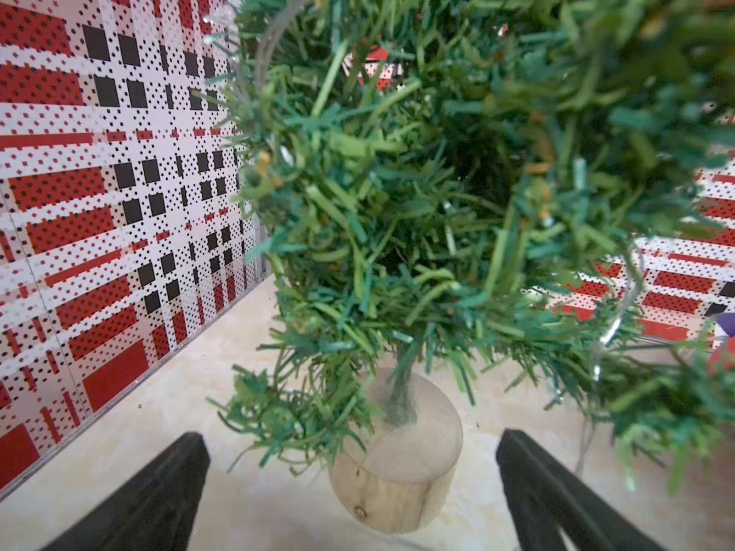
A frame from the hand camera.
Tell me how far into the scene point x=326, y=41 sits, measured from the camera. 8.2 centimetres.
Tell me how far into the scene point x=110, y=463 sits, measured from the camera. 21.9 centimetres.
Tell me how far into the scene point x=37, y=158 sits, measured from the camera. 21.9 centimetres.
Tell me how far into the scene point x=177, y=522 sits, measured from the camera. 8.4 centimetres.
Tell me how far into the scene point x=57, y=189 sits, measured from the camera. 23.4 centimetres.
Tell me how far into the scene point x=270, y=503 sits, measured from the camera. 21.5 centimetres.
